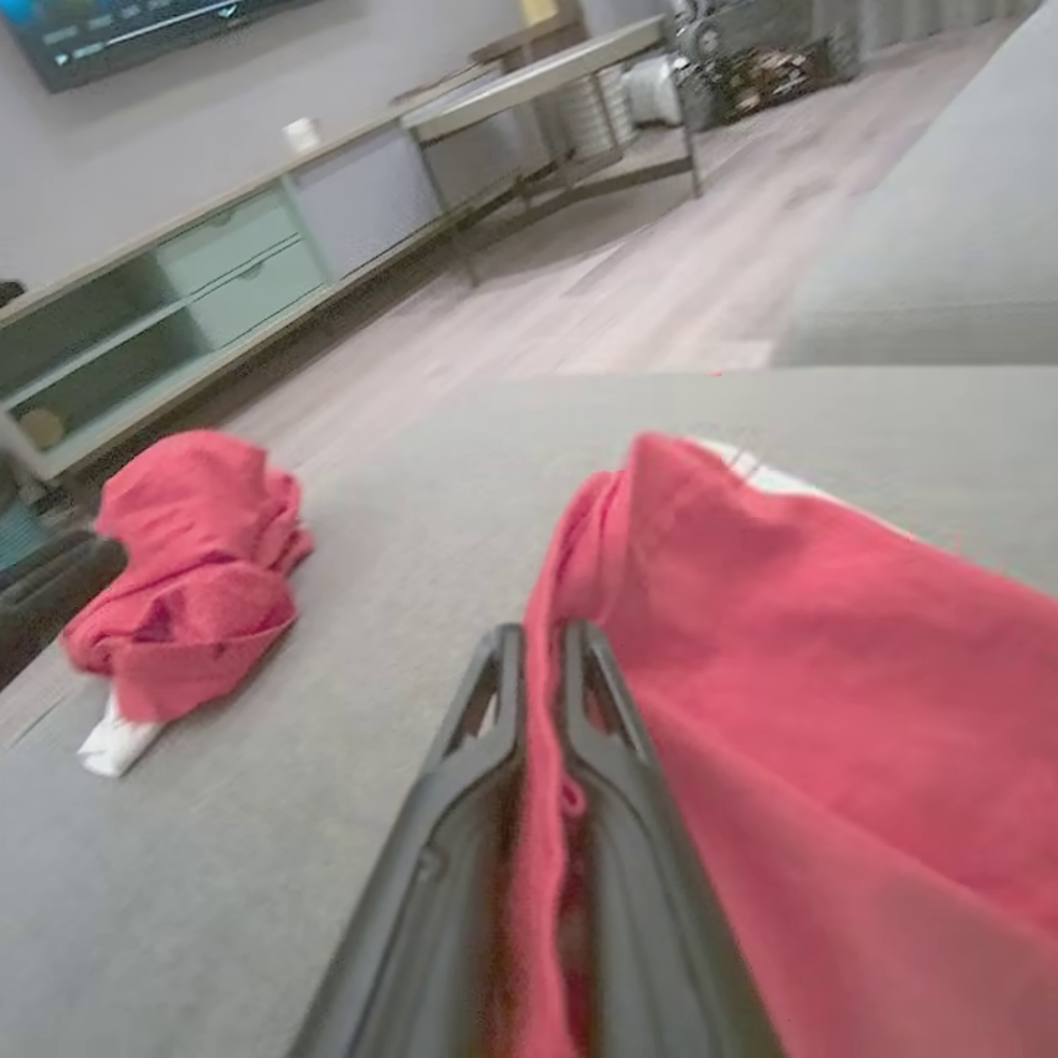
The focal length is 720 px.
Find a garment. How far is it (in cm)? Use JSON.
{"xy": [177, 629], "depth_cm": 35.2}
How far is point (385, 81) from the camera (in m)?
2.60
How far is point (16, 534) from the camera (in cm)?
171.4
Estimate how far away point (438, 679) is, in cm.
29.4
